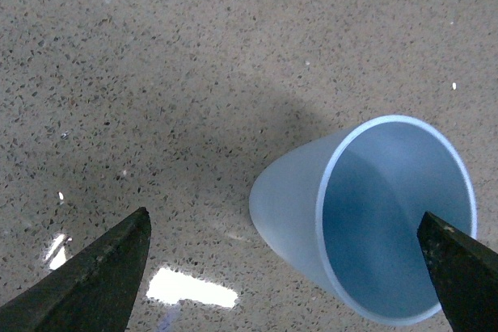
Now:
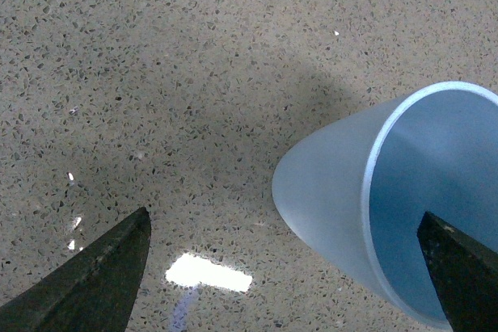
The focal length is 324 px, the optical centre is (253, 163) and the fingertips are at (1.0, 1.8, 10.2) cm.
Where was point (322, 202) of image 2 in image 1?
[288, 219]
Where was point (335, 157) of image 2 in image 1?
[297, 180]
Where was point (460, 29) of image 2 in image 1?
[419, 59]
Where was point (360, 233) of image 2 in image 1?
[315, 245]
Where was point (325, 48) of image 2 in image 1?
[297, 77]
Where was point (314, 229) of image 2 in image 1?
[284, 242]
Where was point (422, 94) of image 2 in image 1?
[368, 126]
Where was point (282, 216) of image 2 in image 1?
[258, 231]
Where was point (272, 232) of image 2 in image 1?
[249, 245]
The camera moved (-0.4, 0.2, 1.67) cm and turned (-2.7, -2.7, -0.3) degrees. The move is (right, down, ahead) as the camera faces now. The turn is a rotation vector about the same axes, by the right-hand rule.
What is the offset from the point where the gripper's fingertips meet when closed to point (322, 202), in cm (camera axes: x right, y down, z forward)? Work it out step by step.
In image 1: (288, 219)
Lens distortion: small
Corrected for the turn = (288, 219) rotated by (2.7, 2.7, 0.3) degrees = (303, 204)
Disparity in x = 303 - 322 = -19 px
Pixels from centre = 303 - 253 = 50 px
Depth = (focal length * move right - pixels from centre * move ahead) / disparity = (324 * (-0.4) - 50 * 1.67) / (-19) = (-129.6 - 83.5) / (-19) = -213.1 / (-19) = 11.2 cm
Right of the camera = (x - centre x) * depth / focal length = (322 - 253) * 11.2 / 324 = 2.4 cm
Down from the camera = (y - centre y) * depth / focal length = (202 - 163) * 11.2 / 324 = 1.3 cm
Offset = (right, down, depth) - fingertips = (2.4, 1.3, 11.2) - (1.0, 1.8, 10.2) = (1.4, -0.5, 1.0) cm
Would closing now pinch that exact spot? maybe
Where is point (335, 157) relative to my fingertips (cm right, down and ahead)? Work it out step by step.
In image 1: (297, 180)
Lens distortion: small
Corrected for the turn = (297, 180) rotated by (2.7, 2.7, 0.3) degrees = (313, 165)
Disparity in x = 313 - 335 = -22 px
Pixels from centre = 313 - 253 = 60 px
Depth = (focal length * move right - pixels from centre * move ahead) / disparity = (324 * (-0.4) - 60 * 1.67) / (-22) = (-129.6 - 100.2) / (-22) = -229.8 / (-22) = 10.4 cm
Right of the camera = (x - centre x) * depth / focal length = (335 - 253) * 10.4 / 324 = 2.6 cm
Down from the camera = (y - centre y) * depth / focal length = (157 - 163) * 10.4 / 324 = -0.2 cm
Offset = (right, down, depth) - fingertips = (2.6, -0.2, 10.4) - (1.0, 1.8, 10.2) = (1.6, -2.0, 0.2) cm
Would closing now pinch that exact spot? maybe
